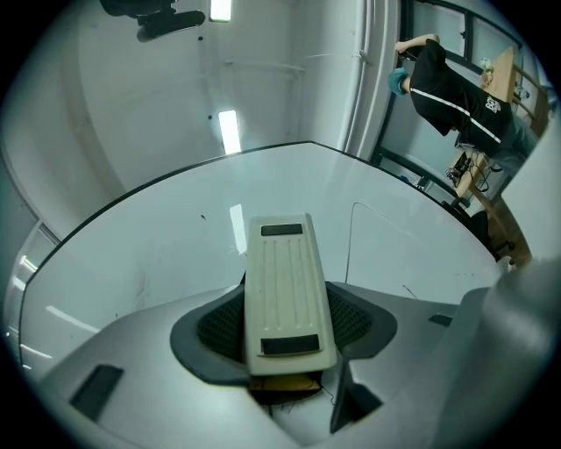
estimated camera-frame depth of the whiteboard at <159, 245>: 0.122 meters
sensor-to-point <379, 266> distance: 0.125 meters
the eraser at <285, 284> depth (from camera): 0.094 meters
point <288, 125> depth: 1.985 meters
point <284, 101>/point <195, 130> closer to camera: Point <195, 130>
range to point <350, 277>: 0.115 meters
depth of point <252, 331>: 0.075 meters
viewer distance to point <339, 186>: 0.235 meters
